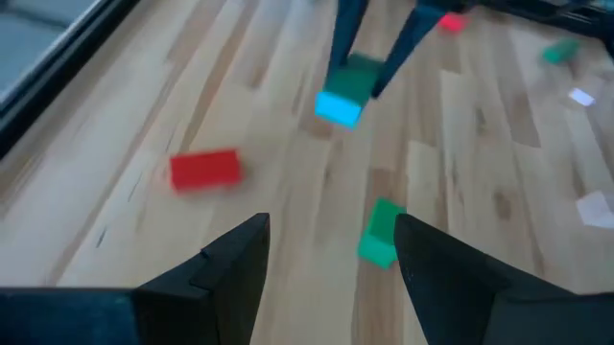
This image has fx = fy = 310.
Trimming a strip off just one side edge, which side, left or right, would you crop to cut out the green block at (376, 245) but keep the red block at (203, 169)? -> right
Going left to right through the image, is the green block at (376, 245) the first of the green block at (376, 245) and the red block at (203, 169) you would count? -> no
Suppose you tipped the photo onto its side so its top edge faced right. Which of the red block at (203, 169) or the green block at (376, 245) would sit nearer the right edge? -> the red block
